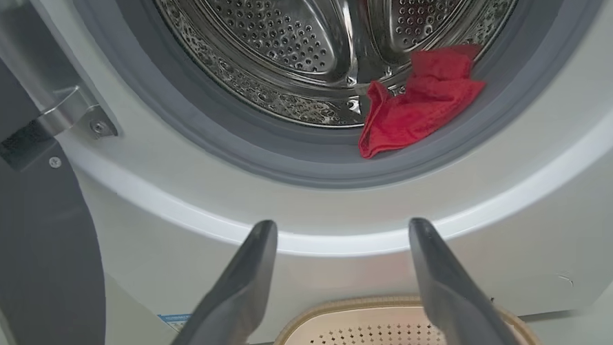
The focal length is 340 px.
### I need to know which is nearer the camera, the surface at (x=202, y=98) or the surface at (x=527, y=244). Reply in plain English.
The surface at (x=202, y=98) is the nearer one.

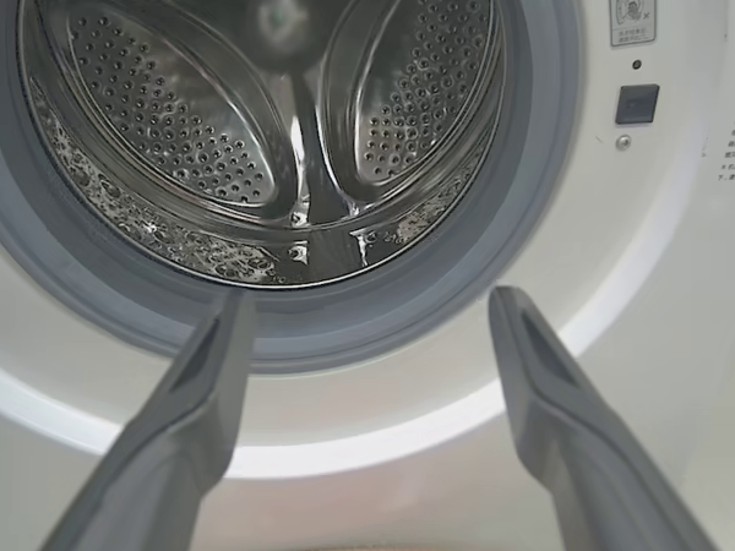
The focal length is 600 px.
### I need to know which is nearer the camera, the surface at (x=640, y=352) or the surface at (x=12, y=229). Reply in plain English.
The surface at (x=12, y=229) is the nearer one.

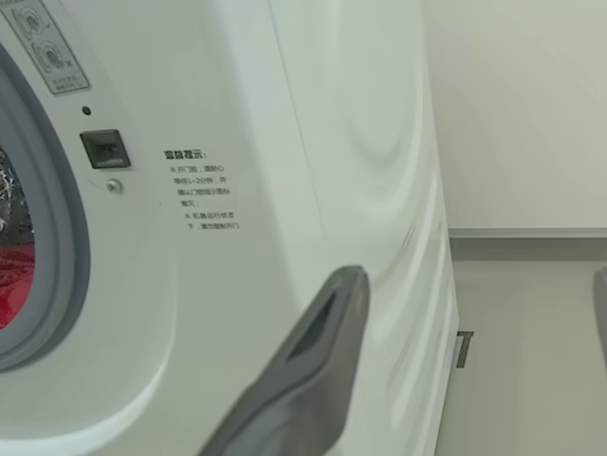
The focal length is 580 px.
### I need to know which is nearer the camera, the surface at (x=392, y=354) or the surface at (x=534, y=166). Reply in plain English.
The surface at (x=392, y=354) is the nearer one.

